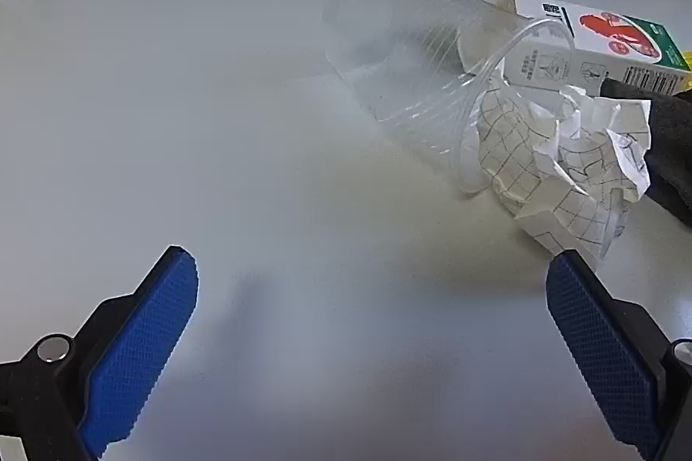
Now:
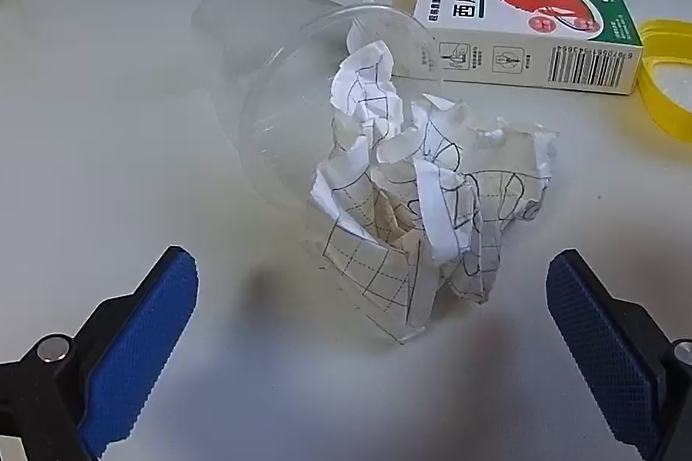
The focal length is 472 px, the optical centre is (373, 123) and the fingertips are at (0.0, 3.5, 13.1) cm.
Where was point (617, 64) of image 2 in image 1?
[671, 85]
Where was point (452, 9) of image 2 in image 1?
[547, 28]
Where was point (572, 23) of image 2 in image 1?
[639, 49]
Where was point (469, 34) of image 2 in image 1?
[562, 50]
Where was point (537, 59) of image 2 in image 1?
[613, 76]
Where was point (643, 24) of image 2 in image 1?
[683, 54]
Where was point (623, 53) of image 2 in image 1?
[676, 76]
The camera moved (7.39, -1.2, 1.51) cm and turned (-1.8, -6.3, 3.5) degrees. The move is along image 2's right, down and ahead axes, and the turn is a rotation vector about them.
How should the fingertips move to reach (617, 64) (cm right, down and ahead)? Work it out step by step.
In image 1: (671, 85)
Lens distortion: too large to triangulate
Estimated depth ~ 17.6 cm
Right of the camera ~ 10.1 cm
Down from the camera ~ -2.5 cm
From the fingertips = (right, down, depth) - fingertips = (10.1, -2.5, 17.6) - (0.0, 3.5, 13.1) = (10.1, -6.0, 4.5) cm
Between the fingers? no
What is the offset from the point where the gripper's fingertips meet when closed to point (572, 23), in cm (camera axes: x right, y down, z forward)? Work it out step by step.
In image 1: (639, 49)
Lens distortion: too large to triangulate
Estimated depth ~ 18.1 cm
Right of the camera ~ 8.3 cm
Down from the camera ~ -4.2 cm
From the fingertips = (right, down, depth) - fingertips = (8.3, -4.2, 18.1) - (0.0, 3.5, 13.1) = (8.3, -7.7, 5.0) cm
Between the fingers? no
